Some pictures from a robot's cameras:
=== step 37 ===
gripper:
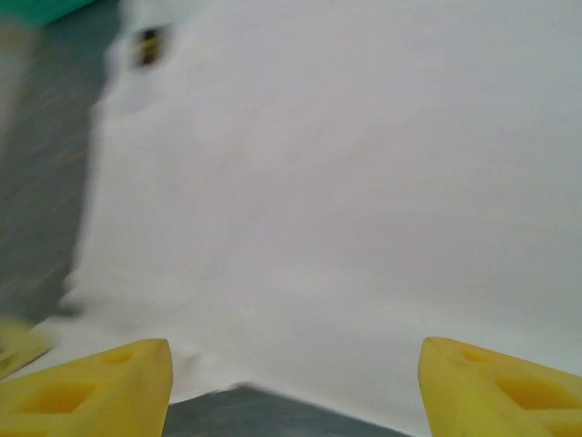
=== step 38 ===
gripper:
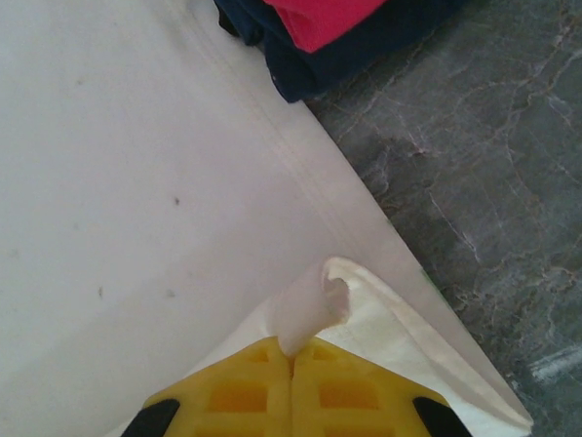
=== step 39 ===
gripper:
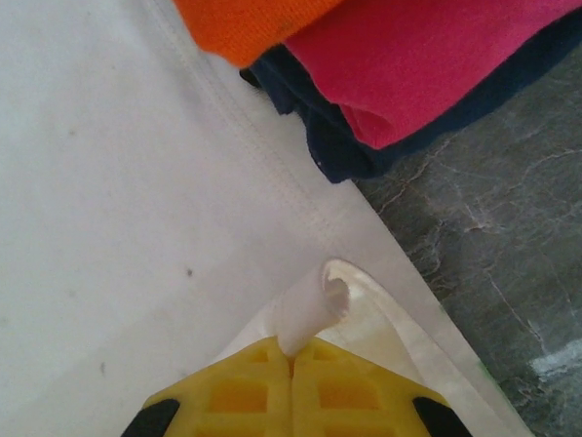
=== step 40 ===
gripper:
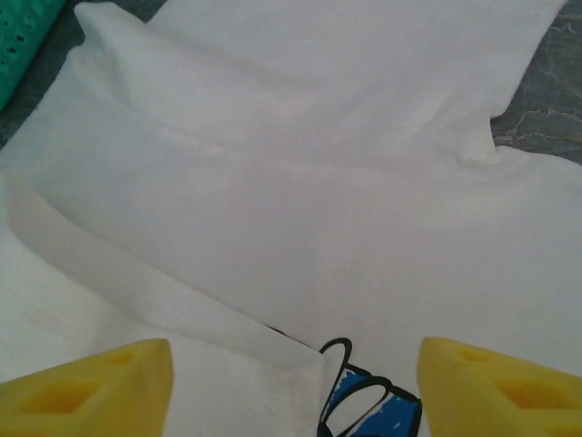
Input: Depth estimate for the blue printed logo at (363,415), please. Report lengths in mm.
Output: 146
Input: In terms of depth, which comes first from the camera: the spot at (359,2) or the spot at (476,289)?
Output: spot at (476,289)
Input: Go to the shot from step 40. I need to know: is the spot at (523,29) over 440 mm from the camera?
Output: no
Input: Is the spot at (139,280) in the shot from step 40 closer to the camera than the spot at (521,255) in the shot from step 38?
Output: no
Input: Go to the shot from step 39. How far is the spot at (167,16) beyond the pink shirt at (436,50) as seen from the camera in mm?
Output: 70
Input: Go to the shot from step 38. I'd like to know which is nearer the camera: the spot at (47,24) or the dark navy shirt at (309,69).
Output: dark navy shirt at (309,69)
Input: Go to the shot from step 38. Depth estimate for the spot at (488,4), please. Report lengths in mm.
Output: 127
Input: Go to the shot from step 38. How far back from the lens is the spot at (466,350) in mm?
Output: 143
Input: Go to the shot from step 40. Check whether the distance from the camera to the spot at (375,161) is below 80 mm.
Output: no
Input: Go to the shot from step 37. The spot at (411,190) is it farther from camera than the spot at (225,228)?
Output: no
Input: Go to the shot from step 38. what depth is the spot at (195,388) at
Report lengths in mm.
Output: 67
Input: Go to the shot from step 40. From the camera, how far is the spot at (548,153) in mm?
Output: 169
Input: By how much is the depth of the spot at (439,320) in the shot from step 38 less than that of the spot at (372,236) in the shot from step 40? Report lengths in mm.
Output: 22
